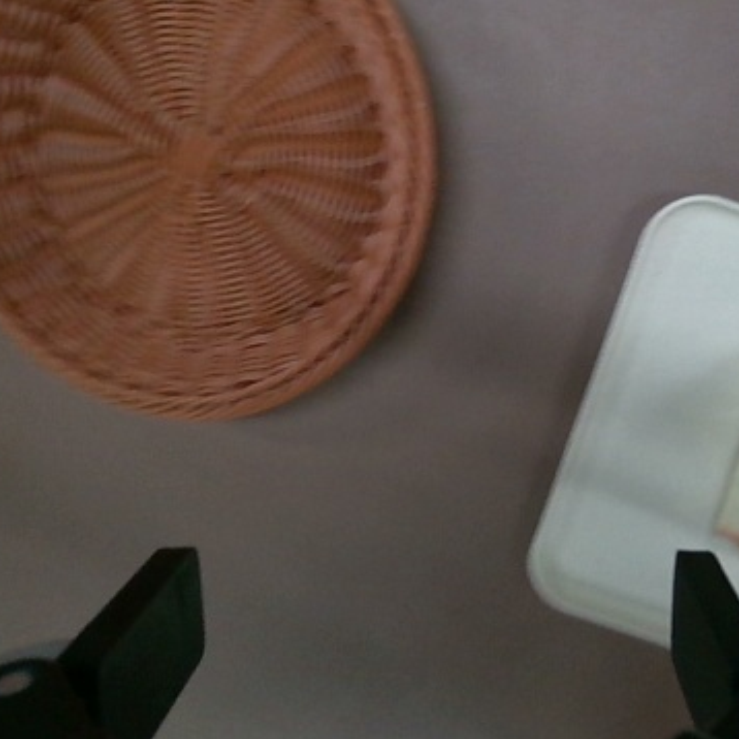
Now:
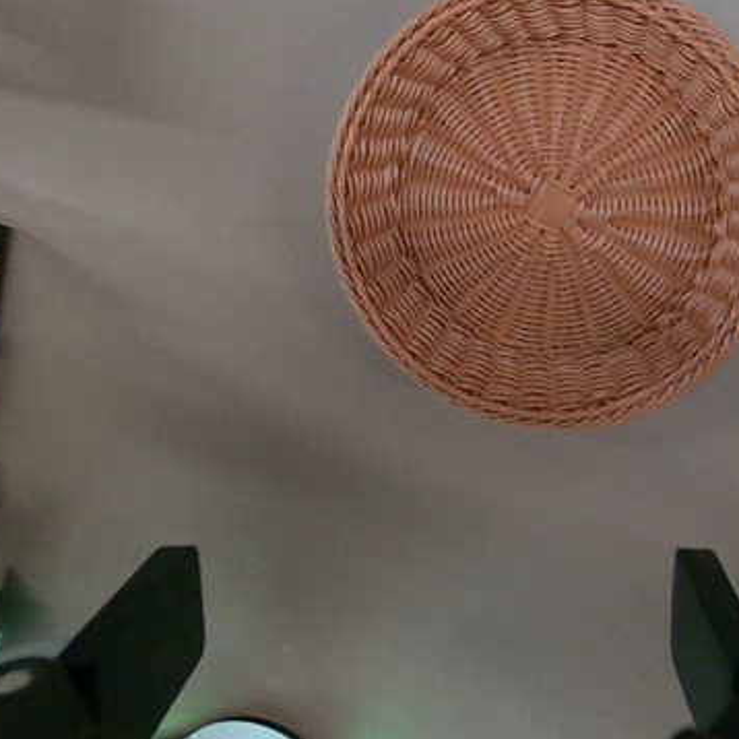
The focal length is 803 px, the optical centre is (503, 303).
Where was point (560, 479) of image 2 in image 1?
[235, 486]
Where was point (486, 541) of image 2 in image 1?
hidden
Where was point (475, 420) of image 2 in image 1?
[137, 414]
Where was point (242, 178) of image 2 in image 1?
out of view
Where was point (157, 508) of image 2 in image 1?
out of view
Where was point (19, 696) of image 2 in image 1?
on the gripper
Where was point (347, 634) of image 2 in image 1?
hidden
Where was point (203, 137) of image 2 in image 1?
out of view
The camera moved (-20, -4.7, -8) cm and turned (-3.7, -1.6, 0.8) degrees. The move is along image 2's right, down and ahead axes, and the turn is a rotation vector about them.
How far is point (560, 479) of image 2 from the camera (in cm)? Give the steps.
Same point in image 1: (235, 486)
Lens distortion: small
With the camera's turn undone = (235, 486) rotated by (3.7, 1.6, -0.8) degrees = (265, 434)
Parallax in x = 265 - 560 = -295 px
Pixels from centre = 265 - 503 = -238 px
Depth = (focal length * move right - pixels from centre * move ahead) / parallax = (803 * (-20) - (-238) * (-8)) / (-295) = (-16060 - 1904) / (-295) = -17964 / (-295) = 60.9 cm
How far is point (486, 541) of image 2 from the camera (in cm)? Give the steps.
Same point in image 1: hidden, so can't triangulate
Depth ≈ 62.7 cm
